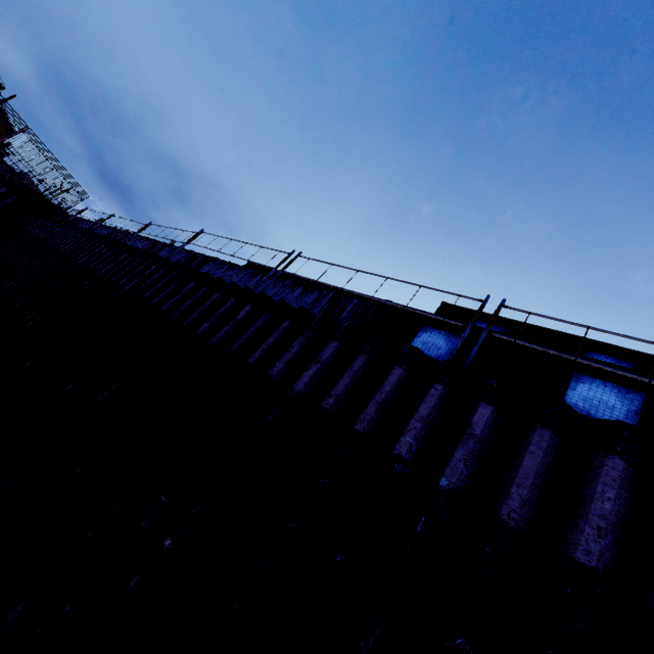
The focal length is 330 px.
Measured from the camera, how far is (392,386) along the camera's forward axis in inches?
147

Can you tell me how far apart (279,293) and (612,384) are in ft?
26.0

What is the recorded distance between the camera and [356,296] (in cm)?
884

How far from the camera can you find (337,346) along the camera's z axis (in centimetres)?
443

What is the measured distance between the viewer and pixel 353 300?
28.5 feet

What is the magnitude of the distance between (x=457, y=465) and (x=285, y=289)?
784 cm

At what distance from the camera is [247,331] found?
523cm

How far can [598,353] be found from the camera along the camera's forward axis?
27.0 ft

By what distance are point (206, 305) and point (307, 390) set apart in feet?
10.2

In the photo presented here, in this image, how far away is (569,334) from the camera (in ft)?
28.8

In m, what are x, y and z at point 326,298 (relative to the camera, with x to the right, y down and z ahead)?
(-0.01, -0.78, 9.09)

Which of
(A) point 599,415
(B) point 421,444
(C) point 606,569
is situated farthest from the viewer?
(A) point 599,415

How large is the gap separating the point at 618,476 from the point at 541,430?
22.6 inches

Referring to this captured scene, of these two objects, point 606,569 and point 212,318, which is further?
point 212,318

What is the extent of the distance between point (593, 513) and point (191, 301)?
21.0 ft

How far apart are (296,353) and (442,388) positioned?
201 centimetres

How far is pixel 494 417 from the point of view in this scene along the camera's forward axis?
3.19 m

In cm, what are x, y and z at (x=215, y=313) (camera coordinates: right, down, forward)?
(-211, -26, 615)

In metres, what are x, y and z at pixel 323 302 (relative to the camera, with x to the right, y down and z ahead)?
(-0.10, -0.66, 9.02)

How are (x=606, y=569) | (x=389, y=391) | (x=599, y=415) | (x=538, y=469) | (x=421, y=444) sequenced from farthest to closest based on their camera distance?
(x=599, y=415)
(x=389, y=391)
(x=421, y=444)
(x=538, y=469)
(x=606, y=569)

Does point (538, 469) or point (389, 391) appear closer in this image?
point (538, 469)

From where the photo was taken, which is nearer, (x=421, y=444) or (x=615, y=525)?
(x=615, y=525)

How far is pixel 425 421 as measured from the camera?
3.35m
